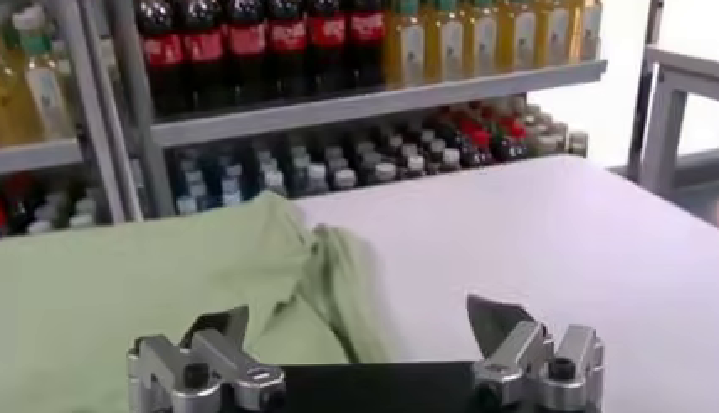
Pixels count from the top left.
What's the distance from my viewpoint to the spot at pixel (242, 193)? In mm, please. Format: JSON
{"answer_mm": 1069}
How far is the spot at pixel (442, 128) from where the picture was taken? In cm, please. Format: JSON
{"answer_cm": 123.2}
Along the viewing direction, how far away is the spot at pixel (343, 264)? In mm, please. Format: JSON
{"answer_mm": 378}
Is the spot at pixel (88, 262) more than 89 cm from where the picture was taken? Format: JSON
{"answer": false}
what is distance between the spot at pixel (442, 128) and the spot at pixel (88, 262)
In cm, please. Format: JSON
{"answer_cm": 94.0}
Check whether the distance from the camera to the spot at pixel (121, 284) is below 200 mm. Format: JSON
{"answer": false}
